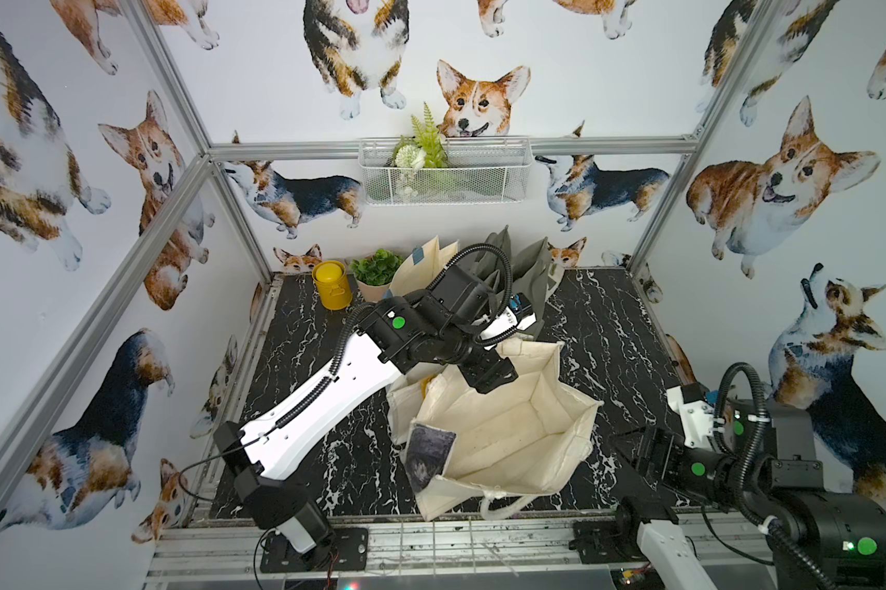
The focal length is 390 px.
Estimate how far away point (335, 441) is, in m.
0.898
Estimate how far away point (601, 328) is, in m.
1.100
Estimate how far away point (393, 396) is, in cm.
72.0
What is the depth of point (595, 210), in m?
1.120
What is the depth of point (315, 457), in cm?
87.4
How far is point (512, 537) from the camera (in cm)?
76.9
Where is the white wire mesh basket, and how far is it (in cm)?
(438, 175), 86.8 cm
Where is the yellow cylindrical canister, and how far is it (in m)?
(334, 289), 1.081 m
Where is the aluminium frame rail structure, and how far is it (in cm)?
(394, 552), 75.8 cm
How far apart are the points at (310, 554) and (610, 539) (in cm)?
56.4
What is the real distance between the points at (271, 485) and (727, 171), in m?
1.094
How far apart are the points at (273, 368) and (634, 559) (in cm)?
90.9
